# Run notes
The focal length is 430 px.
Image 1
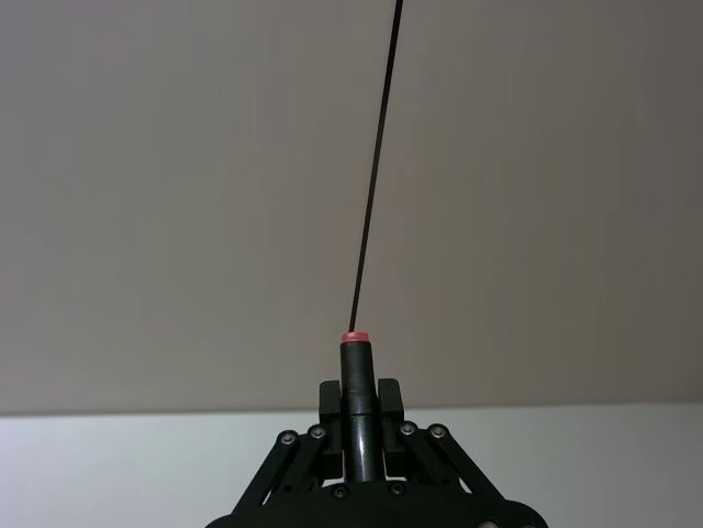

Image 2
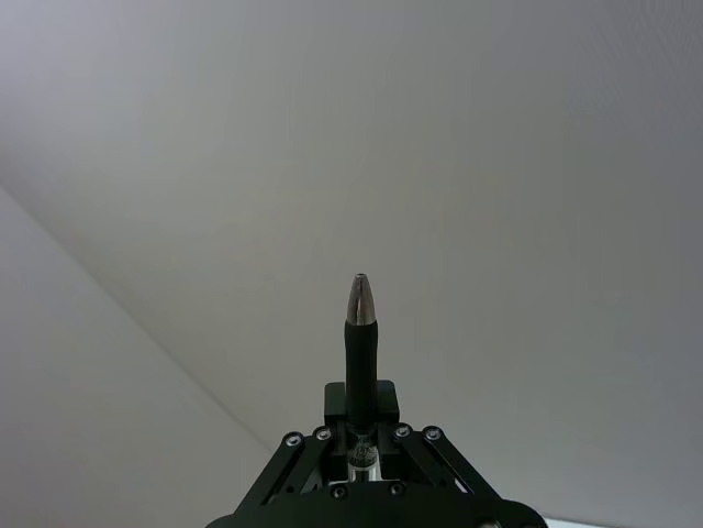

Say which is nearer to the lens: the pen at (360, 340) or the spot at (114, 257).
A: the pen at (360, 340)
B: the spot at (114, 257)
A: the pen at (360, 340)
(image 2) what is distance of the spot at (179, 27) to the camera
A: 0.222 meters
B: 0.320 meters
B: 0.320 meters
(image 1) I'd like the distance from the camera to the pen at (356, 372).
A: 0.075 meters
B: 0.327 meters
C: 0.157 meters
C: 0.157 meters
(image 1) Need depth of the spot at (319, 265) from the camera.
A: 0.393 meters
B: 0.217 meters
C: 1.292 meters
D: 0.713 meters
A: 0.393 meters
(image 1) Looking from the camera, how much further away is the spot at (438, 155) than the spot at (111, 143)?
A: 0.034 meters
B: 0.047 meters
B: 0.047 meters
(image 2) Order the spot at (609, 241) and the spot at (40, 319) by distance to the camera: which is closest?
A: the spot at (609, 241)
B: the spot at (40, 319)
A: the spot at (609, 241)
